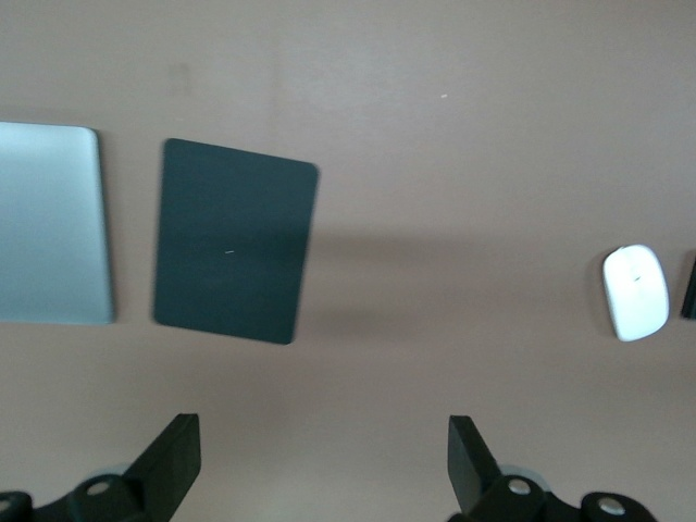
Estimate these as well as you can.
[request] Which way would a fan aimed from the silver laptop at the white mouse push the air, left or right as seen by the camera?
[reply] right
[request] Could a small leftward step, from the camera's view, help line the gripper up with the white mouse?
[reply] no
